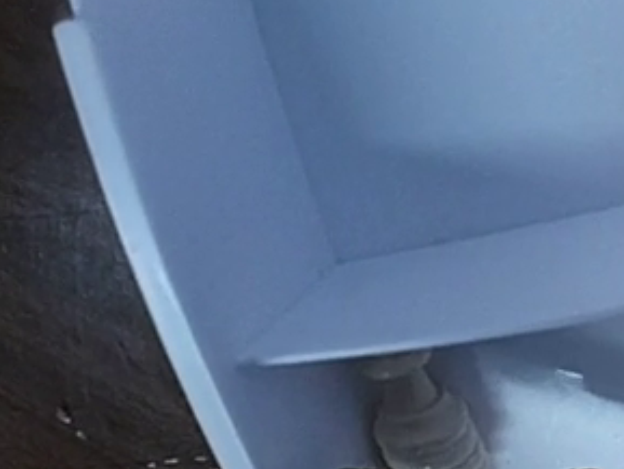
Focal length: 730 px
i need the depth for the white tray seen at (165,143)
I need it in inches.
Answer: Along the camera's viewing axis, the white tray seen at (165,143) is 3.5in out.
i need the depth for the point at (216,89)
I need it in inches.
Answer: Along the camera's viewing axis, the point at (216,89) is 3.9in out.
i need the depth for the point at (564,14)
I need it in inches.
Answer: Along the camera's viewing axis, the point at (564,14) is 3.6in out.
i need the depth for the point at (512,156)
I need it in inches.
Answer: Along the camera's viewing axis, the point at (512,156) is 4.0in out.
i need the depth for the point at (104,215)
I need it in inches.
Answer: Along the camera's viewing axis, the point at (104,215) is 5.7in out.
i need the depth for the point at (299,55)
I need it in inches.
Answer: Along the camera's viewing axis, the point at (299,55) is 4.3in out.
